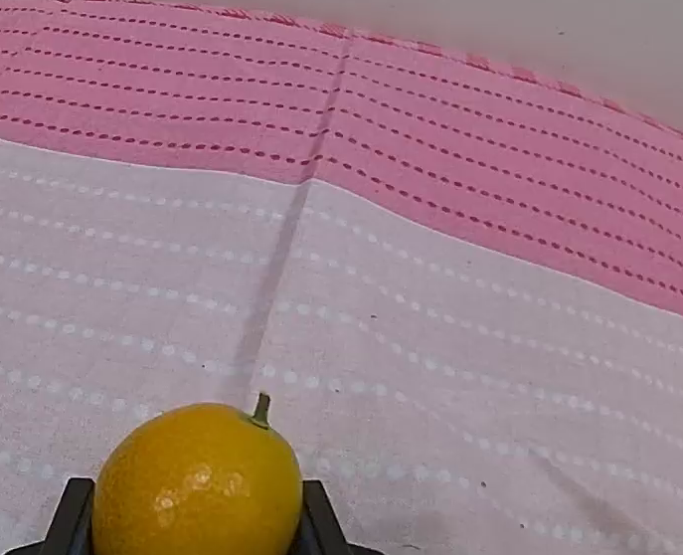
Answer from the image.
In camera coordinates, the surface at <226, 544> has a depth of 9 centimeters.
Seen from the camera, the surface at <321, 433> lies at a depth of 13 centimeters.
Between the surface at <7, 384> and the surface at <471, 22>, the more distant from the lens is the surface at <471, 22>.
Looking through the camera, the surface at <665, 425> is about 16 centimeters away.
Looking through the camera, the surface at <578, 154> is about 26 centimeters away.
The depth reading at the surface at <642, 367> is 18 centimeters.
